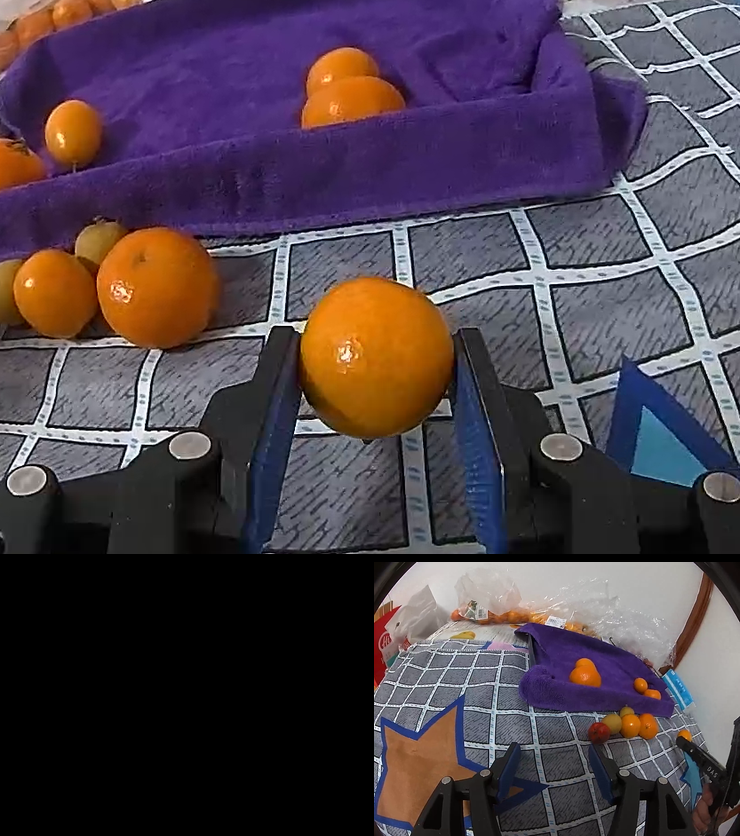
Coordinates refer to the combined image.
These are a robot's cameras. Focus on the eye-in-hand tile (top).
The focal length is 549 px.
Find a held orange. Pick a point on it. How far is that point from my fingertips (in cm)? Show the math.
Where the fingertips would meet: pixel (380, 355), depth: about 12.9 cm
Held orange: pixel (377, 357), depth: about 10.1 cm
Ahead = object depth - fingertip depth = 10.1 - 12.9 = -2.8 cm
Right of the fingertips: about -0.1 cm
Down from the fingertips: about -0.8 cm
Distance = sqrt(ahead^2 + right^2 + down^2) = sqrt((-2.8)^2 + (-0.1)^2 + (-0.8)^2) = 2.9 cm
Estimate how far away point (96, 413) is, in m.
0.152
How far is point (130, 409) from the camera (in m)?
0.151
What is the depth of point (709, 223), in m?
0.158
